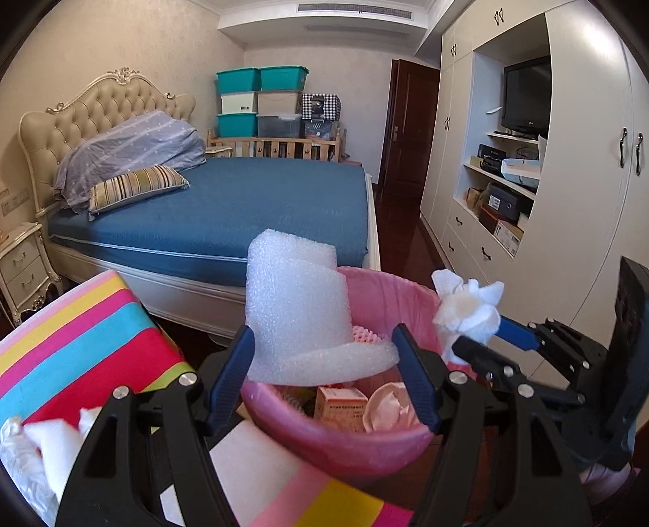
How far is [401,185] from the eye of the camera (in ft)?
11.321

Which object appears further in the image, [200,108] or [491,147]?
[200,108]

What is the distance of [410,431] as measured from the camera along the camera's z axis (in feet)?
0.471

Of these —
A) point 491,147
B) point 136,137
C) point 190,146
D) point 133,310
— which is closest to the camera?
point 133,310

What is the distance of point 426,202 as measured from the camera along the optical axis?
247.3 cm

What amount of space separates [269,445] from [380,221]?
2602 millimetres

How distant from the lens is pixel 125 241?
0.753 metres

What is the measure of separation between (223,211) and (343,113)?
327.1 centimetres

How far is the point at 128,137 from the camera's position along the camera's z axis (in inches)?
43.01

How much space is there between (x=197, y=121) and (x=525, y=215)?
10.881ft

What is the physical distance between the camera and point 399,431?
0.469ft

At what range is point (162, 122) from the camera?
1359 mm

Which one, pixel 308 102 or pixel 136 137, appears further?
pixel 308 102

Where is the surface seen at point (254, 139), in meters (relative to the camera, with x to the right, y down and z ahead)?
(-0.890, -1.628, 2.786)

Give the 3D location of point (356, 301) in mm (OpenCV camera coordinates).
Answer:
(45, 47, 344)

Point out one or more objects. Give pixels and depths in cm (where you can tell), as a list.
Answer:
- pink trash bin (336,446): 14.3 cm
- striped cloth (81,336)
- small orange carton (343,405): 24.9 cm

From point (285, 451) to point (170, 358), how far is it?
0.141m

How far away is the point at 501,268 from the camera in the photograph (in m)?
0.995
